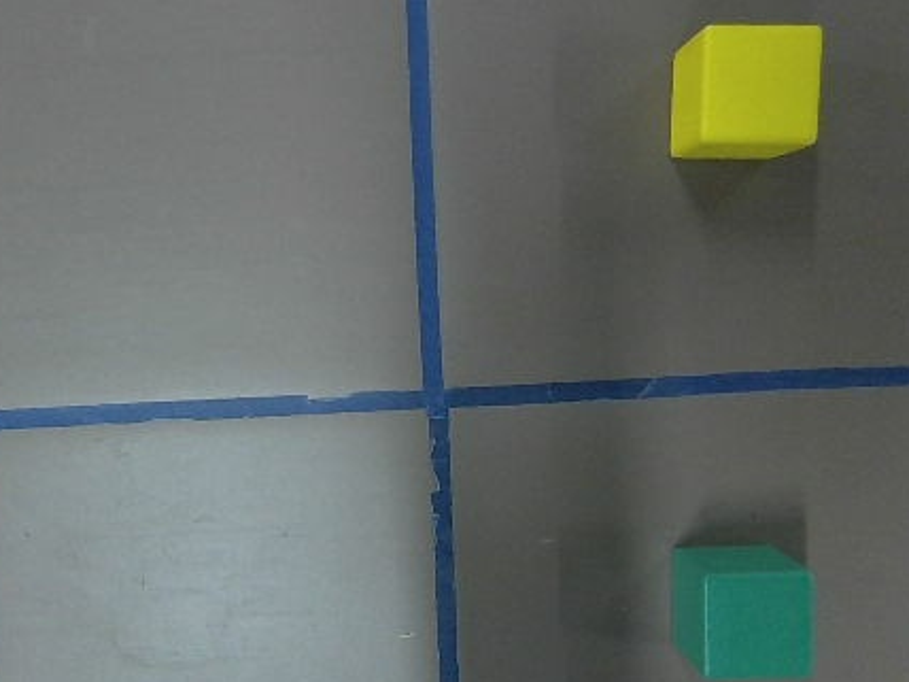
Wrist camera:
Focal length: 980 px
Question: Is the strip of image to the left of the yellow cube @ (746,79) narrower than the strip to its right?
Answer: no

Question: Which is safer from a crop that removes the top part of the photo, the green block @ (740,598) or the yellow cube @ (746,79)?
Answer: the green block

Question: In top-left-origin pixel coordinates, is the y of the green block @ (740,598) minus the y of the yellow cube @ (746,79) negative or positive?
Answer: positive

